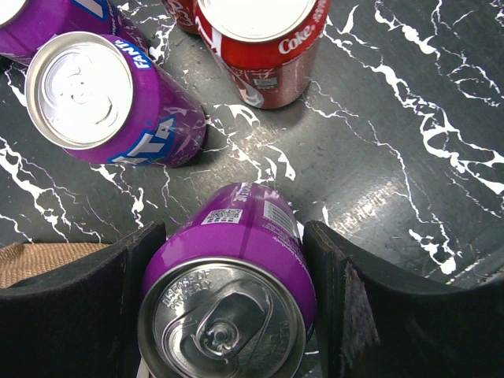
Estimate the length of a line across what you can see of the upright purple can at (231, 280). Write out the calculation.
True size ≈ 5.5 cm
Edges: (143, 280), (311, 280)
Size in the image = 311 - 143 = 168 px
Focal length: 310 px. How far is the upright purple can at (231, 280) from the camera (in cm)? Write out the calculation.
Distance from the camera = focal length × true size / size in the image = 310 × 5.5 / 168 = 10.1 cm
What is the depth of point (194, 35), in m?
0.248
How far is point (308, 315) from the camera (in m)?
0.098
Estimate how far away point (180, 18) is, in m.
0.221
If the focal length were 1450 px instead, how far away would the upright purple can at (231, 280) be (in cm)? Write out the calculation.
Distance from the camera = focal length × true size / size in the image = 1450 × 5.5 / 168 = 47.5 cm
